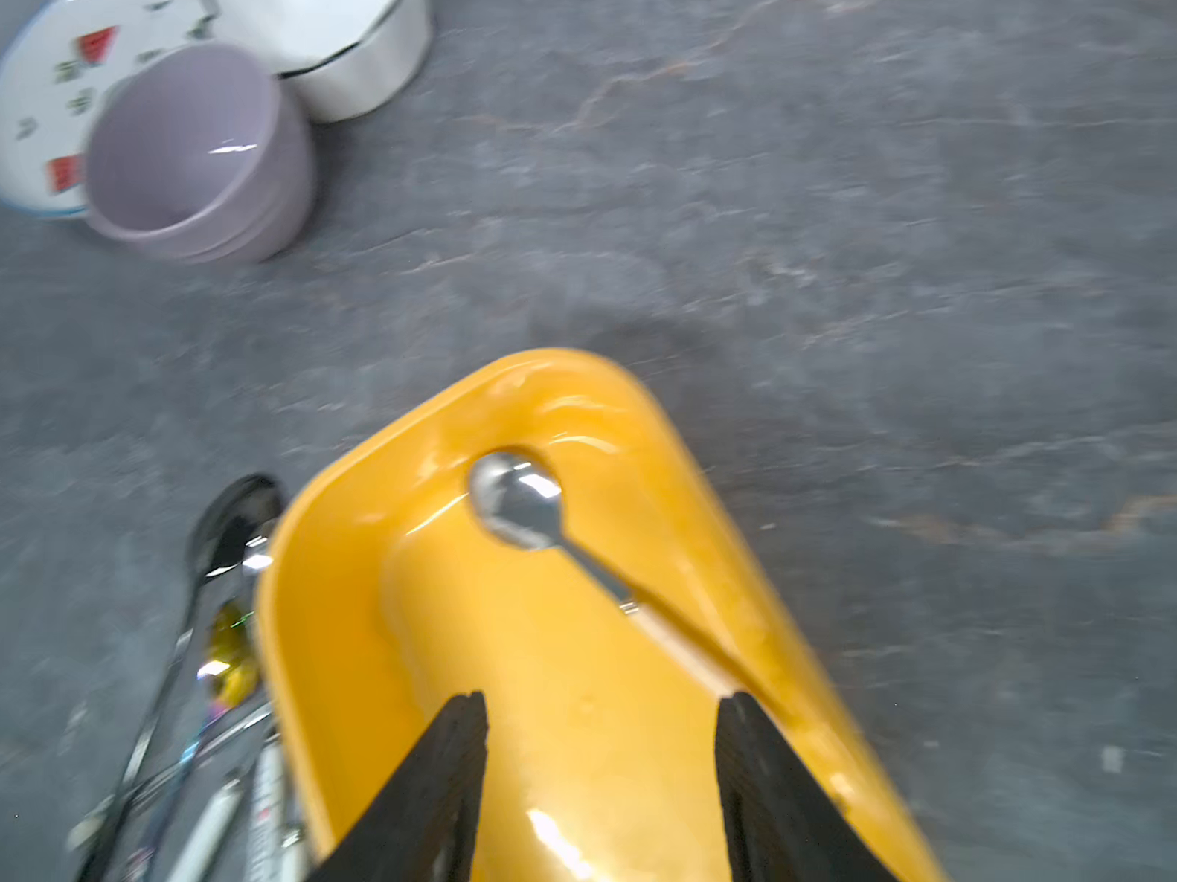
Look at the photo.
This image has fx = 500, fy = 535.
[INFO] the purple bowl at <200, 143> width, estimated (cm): 11.7
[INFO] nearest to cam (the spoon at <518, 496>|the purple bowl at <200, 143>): spoon
